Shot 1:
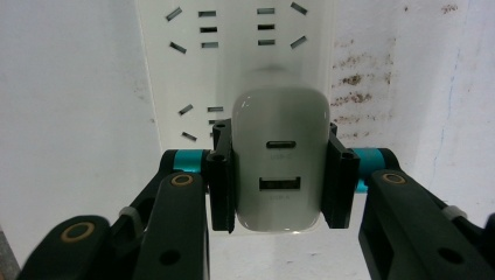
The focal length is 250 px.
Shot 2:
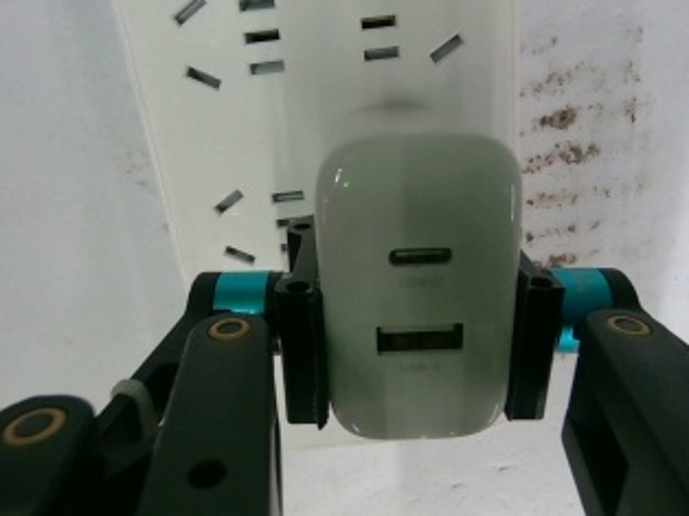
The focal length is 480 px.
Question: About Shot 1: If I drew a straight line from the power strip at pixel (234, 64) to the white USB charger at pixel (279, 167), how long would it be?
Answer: 0.055 m.

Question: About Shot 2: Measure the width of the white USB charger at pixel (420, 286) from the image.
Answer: 0.032 m.

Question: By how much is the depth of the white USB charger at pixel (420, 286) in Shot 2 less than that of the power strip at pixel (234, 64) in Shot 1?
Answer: 0.039 m.

